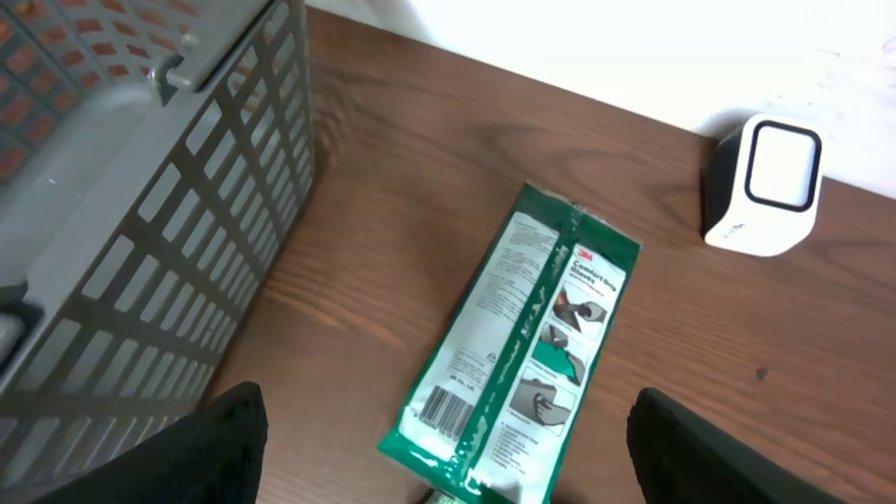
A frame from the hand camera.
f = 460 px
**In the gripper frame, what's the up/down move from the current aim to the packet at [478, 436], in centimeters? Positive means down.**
+22

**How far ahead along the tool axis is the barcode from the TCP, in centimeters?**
20

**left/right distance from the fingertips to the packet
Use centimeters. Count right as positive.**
+2

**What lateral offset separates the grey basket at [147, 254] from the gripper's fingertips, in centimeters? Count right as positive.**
-13

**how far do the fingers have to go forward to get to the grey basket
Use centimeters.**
11

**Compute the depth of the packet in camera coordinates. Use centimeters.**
36

